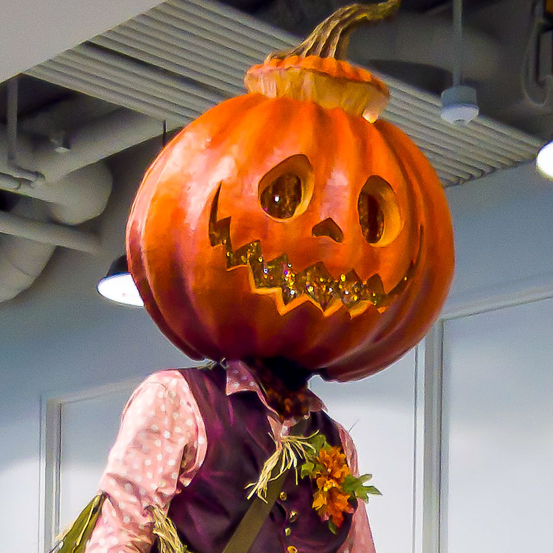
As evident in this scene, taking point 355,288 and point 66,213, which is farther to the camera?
point 66,213

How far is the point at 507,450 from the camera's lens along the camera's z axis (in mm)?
3975

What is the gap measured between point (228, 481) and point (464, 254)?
3.13 metres

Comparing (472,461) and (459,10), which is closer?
(459,10)

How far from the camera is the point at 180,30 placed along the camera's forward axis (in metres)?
3.37

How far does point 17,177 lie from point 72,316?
163 centimetres

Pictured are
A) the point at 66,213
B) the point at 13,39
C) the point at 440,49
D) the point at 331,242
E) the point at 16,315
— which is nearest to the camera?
the point at 331,242

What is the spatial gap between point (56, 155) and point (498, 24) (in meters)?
1.88

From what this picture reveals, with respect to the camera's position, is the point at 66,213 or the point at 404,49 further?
the point at 66,213

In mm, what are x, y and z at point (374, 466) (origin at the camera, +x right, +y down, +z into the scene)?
(388, 749, 4391)

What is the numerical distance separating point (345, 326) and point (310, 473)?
0.18 m

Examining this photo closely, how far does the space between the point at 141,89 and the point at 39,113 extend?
1.61 m

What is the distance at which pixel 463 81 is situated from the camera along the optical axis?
4020mm

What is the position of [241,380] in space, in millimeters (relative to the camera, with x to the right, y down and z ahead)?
(-40, 122, 1298)

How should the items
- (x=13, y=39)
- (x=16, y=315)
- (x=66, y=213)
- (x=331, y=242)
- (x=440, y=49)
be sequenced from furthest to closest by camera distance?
(x=16, y=315) → (x=66, y=213) → (x=440, y=49) → (x=13, y=39) → (x=331, y=242)

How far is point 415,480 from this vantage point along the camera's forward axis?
4.19 meters

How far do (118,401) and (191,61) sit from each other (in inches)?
105

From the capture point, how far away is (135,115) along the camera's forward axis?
4.59 meters

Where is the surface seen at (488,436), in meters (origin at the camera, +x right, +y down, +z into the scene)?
(0.77, 0.58, 4.05)

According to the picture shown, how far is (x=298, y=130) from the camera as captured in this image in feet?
4.22

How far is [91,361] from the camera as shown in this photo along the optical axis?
19.3 ft

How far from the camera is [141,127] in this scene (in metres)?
4.57

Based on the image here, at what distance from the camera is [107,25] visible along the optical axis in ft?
10.1
